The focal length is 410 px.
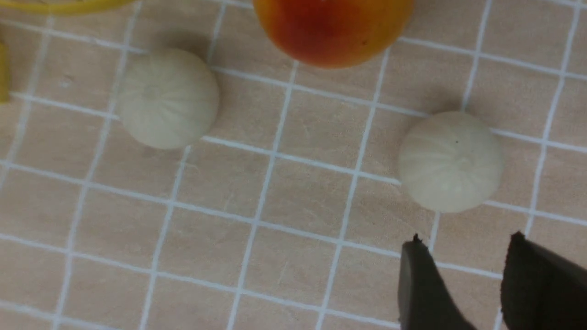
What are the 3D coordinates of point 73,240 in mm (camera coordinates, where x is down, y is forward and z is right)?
(42, 241, -127)

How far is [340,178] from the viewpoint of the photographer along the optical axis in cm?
23.8

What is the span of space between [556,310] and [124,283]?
216mm

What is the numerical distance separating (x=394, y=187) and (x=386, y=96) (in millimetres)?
53

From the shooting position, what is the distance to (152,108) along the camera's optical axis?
209mm

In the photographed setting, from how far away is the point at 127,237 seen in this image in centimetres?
24.0

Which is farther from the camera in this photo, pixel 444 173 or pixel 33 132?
pixel 33 132

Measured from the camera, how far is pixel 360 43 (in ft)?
0.623

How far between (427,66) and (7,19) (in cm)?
24.9

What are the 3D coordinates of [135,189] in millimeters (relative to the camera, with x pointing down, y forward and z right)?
(12, 241, -92)

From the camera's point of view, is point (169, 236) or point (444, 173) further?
point (169, 236)

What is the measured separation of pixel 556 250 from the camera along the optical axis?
233 mm

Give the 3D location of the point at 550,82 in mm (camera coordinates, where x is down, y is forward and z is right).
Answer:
(-49, 235, 144)

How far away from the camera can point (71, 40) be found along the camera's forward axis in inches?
9.70

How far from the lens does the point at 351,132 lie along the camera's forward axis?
238 millimetres

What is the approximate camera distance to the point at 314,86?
24.0 centimetres

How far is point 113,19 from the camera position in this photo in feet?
0.806

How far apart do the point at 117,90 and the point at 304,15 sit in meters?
0.127

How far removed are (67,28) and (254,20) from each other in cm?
11.1

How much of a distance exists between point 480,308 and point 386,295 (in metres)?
0.053
